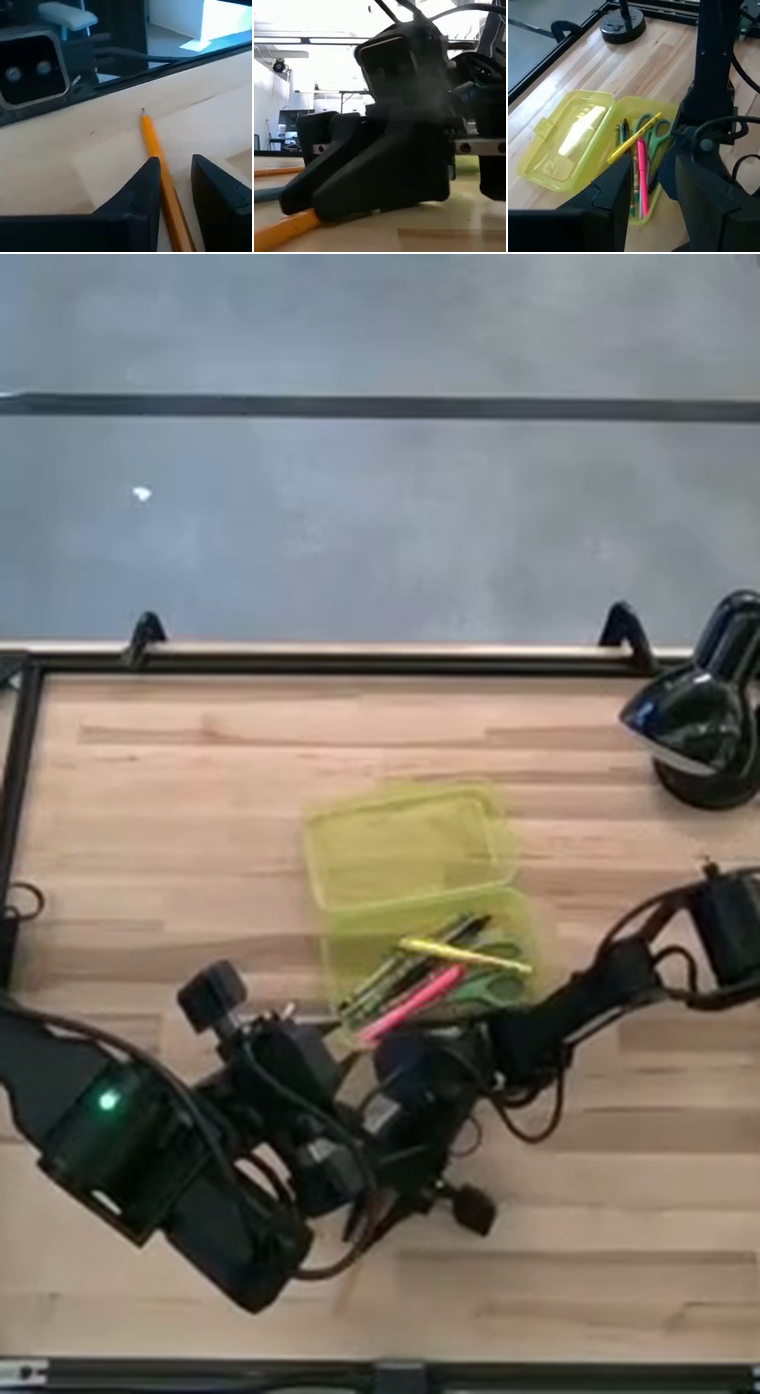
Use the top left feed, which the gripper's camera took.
1. Answer this for the image: pixel [108, 203] closer to the camera than pixel [118, 219]?
No
2. Answer this for the image: pixel [141, 236] closer to the camera than pixel [203, 201]?
Yes
3. Answer this for the image: pixel [42, 240] closer to the camera than pixel [222, 212]?
Yes
4. Please give distance of pixel [141, 236] from pixel [241, 196]. Use m.
0.033 m
5. i need the depth for pixel [241, 196]
Use m.
0.063 m
6. What's the straight distance from pixel [203, 201] over to pixel [42, 240] in m?
0.058 m
